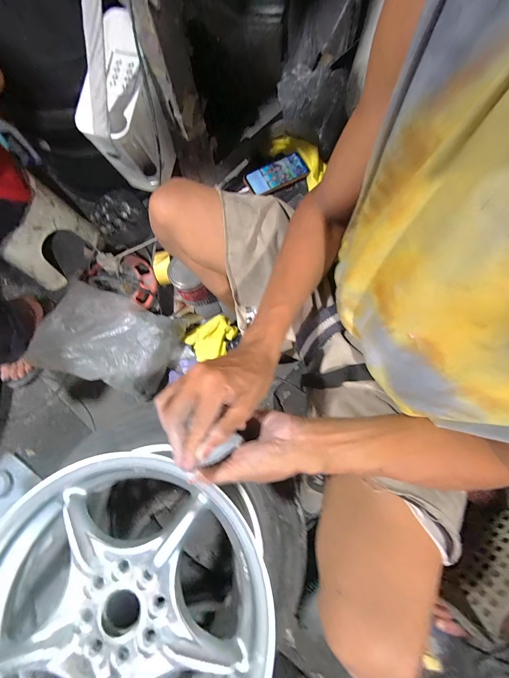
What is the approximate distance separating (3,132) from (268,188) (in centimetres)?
86.4

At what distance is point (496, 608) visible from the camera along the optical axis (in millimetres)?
514

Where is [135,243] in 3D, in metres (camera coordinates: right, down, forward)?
(-0.373, -0.300, 0.821)

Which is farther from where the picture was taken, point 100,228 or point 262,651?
point 100,228

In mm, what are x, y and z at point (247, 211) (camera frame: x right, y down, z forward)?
(-11, -202, 414)

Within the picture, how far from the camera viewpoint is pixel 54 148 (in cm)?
68.3

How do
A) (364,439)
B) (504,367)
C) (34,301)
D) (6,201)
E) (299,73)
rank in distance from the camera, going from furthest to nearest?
1. (34,301)
2. (299,73)
3. (6,201)
4. (364,439)
5. (504,367)

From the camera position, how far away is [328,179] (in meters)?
0.318

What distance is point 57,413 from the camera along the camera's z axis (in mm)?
721

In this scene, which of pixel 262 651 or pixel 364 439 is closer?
pixel 364 439

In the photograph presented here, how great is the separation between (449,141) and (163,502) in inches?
32.96

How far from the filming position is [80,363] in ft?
2.065

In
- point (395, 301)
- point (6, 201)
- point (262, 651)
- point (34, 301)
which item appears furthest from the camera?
point (34, 301)

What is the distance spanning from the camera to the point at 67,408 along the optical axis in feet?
2.378

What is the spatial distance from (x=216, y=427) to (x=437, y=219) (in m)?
0.257

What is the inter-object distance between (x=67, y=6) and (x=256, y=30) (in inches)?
25.71

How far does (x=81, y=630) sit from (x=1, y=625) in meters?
0.113

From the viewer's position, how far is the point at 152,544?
1.220 ft

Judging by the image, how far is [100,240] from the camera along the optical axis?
78.7cm

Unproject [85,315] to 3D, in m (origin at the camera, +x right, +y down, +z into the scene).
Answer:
(-0.404, -0.057, 0.625)

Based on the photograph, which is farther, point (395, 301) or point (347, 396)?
point (347, 396)

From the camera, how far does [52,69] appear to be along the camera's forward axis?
0.516 metres

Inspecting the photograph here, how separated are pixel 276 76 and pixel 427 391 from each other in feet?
4.287
